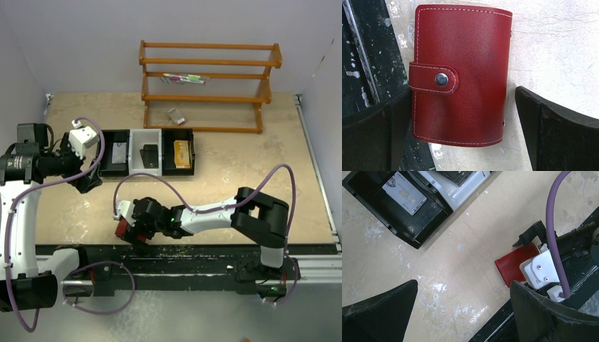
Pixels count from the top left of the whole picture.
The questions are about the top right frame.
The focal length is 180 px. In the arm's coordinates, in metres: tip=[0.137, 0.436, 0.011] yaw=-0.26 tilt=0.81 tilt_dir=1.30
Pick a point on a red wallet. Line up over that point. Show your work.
Red wallet: pixel (463, 42)
Where the gripper would land: (464, 89)
Error right in the image: about -0.001 m
Error up in the image: about 0.037 m
Image right, in the arm's axes = (cos(yaw), sin(yaw)) = (cos(-0.26), sin(-0.26)) = (0.966, -0.257)
Image up, in the arm's axes = (-sin(yaw), cos(yaw)) = (0.257, 0.966)
Move = error right * image right + error up * image up = -0.001 * (0.966, -0.257) + 0.037 * (0.257, 0.966) = (0.009, 0.036) m
Goal = tip + move = (0.137, 0.436) + (0.009, 0.036) = (0.146, 0.472) m
Length of the move = sqrt(0.009^2 + 0.036^2) = 0.037 m
Lined up before the move (within 0.02 m)? 0.037 >= 0.02, so no
